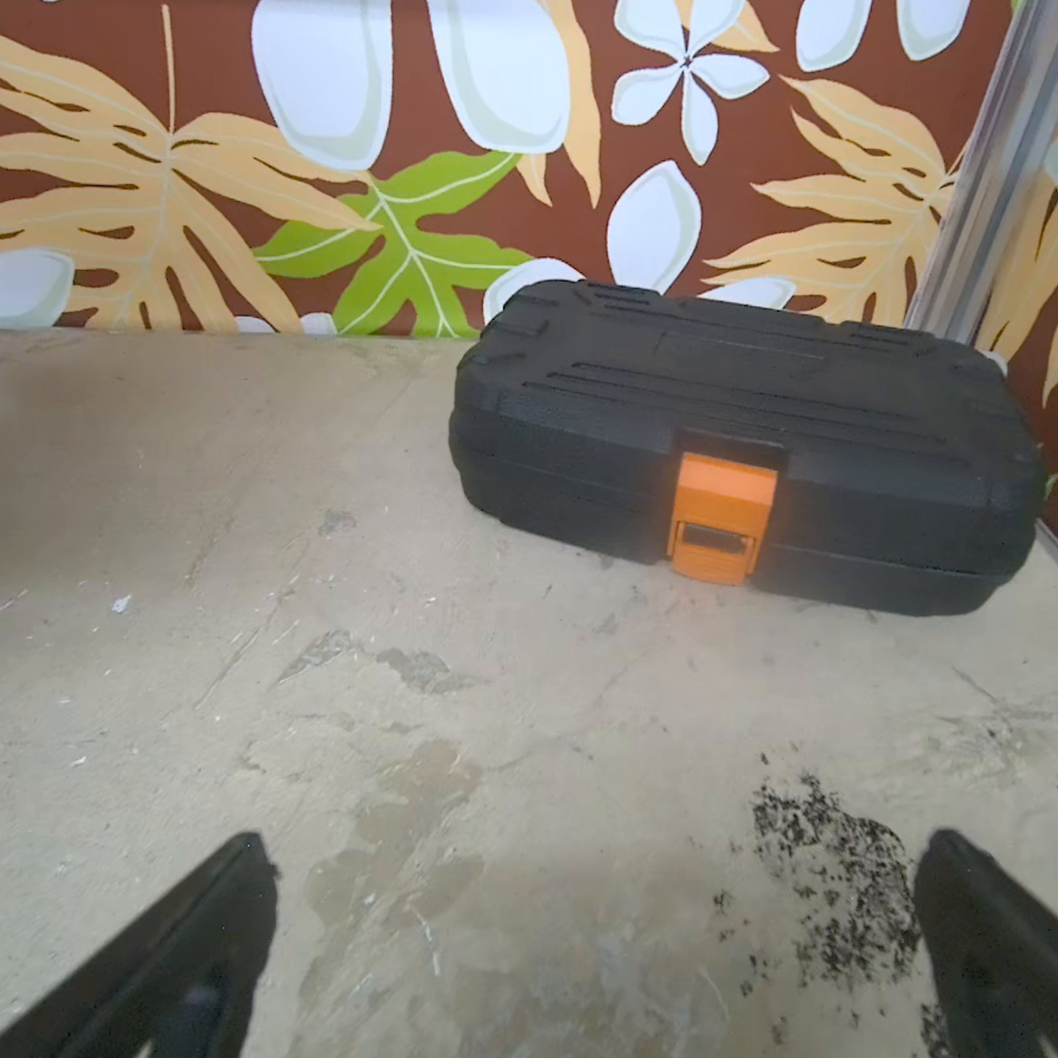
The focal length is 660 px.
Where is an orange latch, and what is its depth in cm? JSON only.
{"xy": [723, 500], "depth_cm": 25.2}
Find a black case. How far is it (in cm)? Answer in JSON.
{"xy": [606, 382], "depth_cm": 27.8}
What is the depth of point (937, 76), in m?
0.41
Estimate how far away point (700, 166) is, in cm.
43.7
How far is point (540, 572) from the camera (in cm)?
28.6
